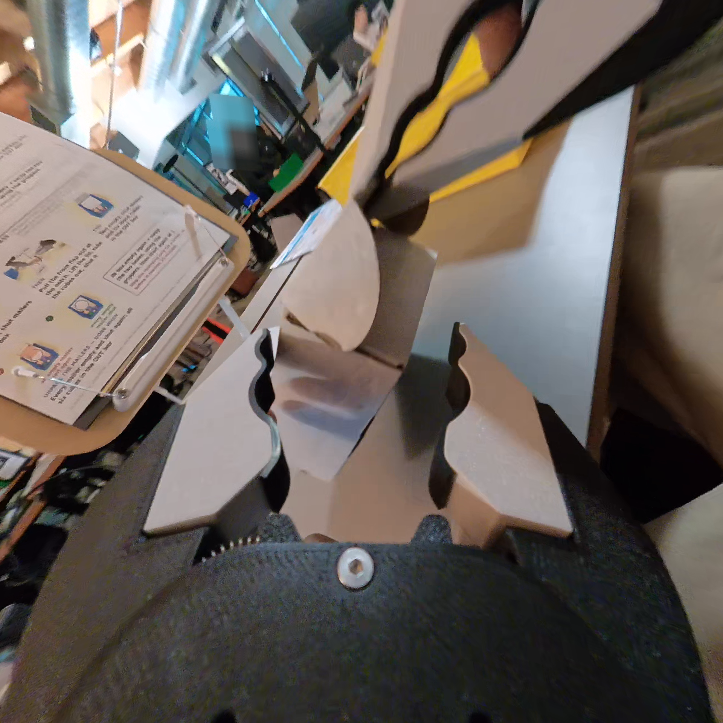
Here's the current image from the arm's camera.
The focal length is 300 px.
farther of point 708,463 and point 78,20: Point 78,20
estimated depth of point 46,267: 13 inches
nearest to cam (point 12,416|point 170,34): Point 12,416
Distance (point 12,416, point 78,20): 178 inches
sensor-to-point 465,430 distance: 3 inches
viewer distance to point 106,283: 13 inches
